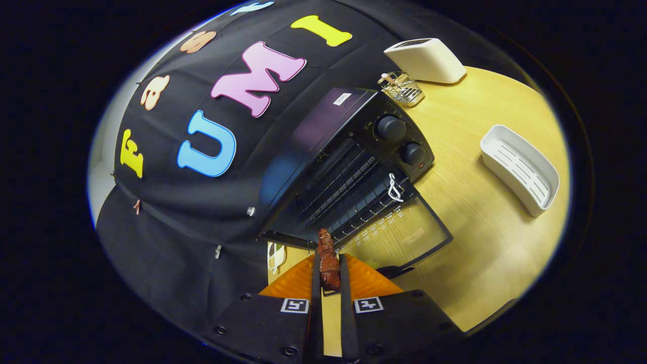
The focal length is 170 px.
Operator: If I'm looking through this camera, how far away is the point at x=387, y=250?
Robot: Around 27.8 cm.
Operator: closer to camera: the point at x=274, y=108 or the point at x=436, y=208?
Robot: That would be the point at x=436, y=208.
Operator: Camera distance of the point at x=242, y=230?
Robot: The camera is 83.7 cm from the point at x=242, y=230.
Operator: Depth of the point at x=419, y=185 from the viewer?
Robot: Looks like 28.4 cm.
